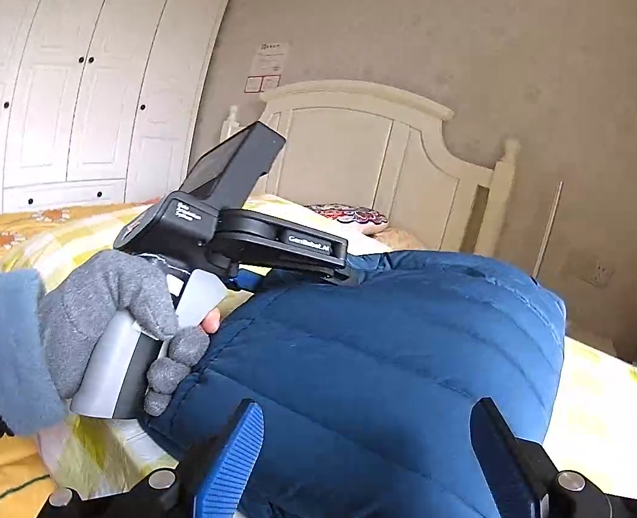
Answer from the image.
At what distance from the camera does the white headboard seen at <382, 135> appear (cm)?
Around 146 centimetres.

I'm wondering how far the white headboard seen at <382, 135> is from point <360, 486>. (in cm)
It comes to 148 centimetres.

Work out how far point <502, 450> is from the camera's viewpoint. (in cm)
Roughly 8 centimetres.

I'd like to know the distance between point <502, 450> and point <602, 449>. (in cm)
That's roughly 30 centimetres.

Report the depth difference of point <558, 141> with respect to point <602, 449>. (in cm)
It's 84 centimetres farther away.

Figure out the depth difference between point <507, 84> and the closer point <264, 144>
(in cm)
91 centimetres.

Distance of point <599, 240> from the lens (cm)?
That's 101 centimetres.

